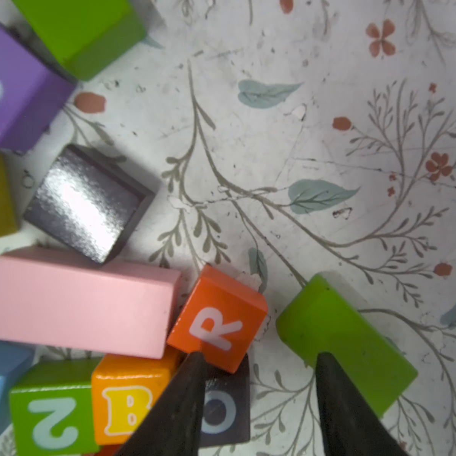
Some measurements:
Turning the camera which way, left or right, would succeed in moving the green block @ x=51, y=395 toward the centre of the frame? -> left
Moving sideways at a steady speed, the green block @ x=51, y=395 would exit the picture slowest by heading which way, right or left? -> right
